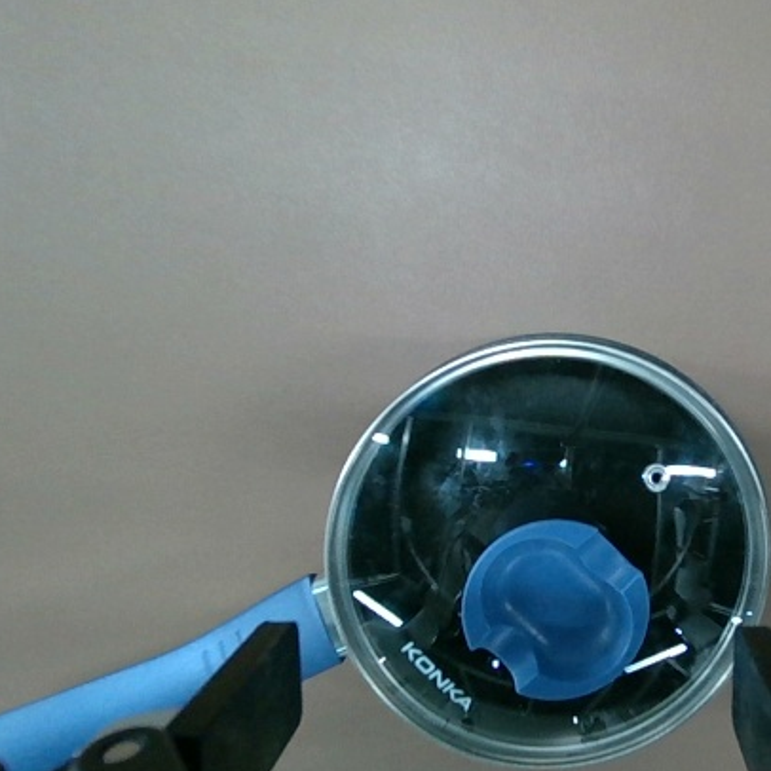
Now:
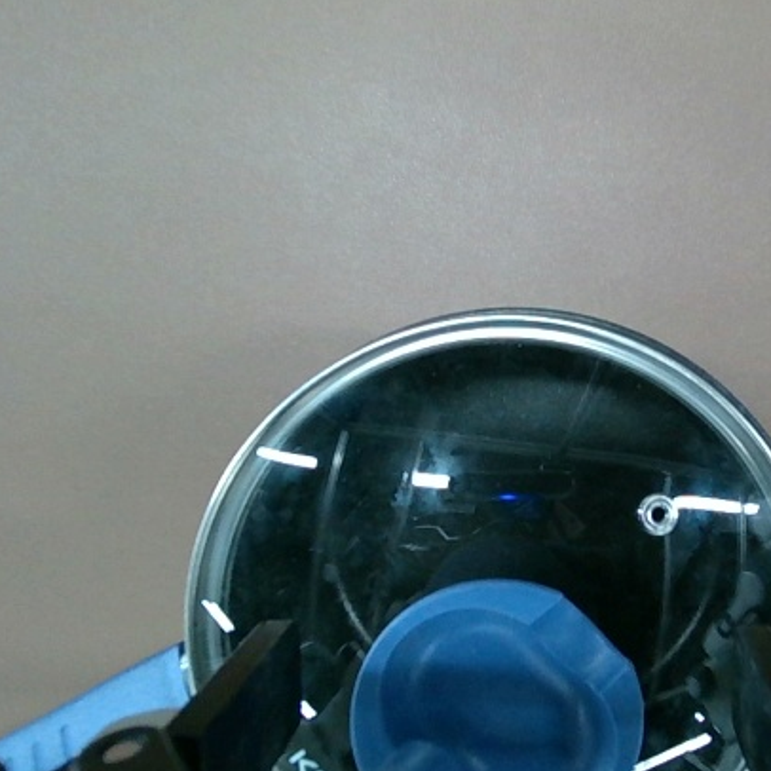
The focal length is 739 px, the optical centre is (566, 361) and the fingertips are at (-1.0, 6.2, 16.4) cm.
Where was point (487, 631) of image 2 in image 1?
[547, 554]
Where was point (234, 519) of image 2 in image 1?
[356, 484]
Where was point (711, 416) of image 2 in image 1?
[693, 410]
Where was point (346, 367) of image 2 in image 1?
[435, 378]
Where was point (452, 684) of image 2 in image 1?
[525, 588]
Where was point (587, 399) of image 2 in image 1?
[604, 395]
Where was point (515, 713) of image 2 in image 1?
[565, 606]
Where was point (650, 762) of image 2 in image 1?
[643, 662]
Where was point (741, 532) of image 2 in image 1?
[714, 490]
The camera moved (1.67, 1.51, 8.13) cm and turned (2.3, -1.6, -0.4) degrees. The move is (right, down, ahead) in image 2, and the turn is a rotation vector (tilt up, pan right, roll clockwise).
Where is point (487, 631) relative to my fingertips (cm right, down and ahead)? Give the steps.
Match in image 1: (547, 554)
Lens distortion: small
Corrected for the turn = (547, 554) rotated by (-2.3, 1.6, 0.4) degrees = (566, 586)
Parallax in x = 566 - 487 = 79 px
Pixels from centre = 566 - 566 = 0 px
Depth = (focal length * move right - pixels from centre * move ahead) / parallax = (739 * 1.67 - 0 * 8.13) / 79 = (1234.13 - 0) / 79 = 1234.13 / 79 = 15.6 cm
Right of the camera = (x - centre x) * depth / focal length = (487 - 566) * 15.6 / 739 = -1.7 cm
Down from the camera = (y - centre y) * depth / focal length = (631 - 361) * 15.6 / 739 = 5.7 cm
Offset = (right, down, depth) - fingertips = (-1.7, 5.7, 15.6) - (-1.0, 6.2, 16.4) = (-0.7, -0.5, -0.8) cm
Between the fingers? yes
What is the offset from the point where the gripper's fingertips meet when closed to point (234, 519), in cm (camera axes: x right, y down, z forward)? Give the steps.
Match in image 1: (356, 484)
Lens distortion: small
Corrected for the turn = (356, 484) rotated by (-2.3, 1.6, 0.4) degrees = (376, 512)
Parallax in x = 376 - 234 = 142 px
Pixels from centre = 376 - 566 = -190 px
Depth = (focal length * move right - pixels from centre * move ahead) / parallax = (739 * 1.67 - (-190) * 8.13) / 142 = (1234.13 - (-1544.7)) / 142 = 2778.83 / 142 = 19.6 cm
Right of the camera = (x - centre x) * depth / focal length = (234 - 566) * 19.6 / 739 = -8.8 cm
Down from the camera = (y - centre y) * depth / focal length = (519 - 361) * 19.6 / 739 = 4.2 cm
Offset = (right, down, depth) - fingertips = (-8.8, 4.2, 19.6) - (-1.0, 6.2, 16.4) = (-7.8, -2.0, 3.2) cm
Between the fingers? no
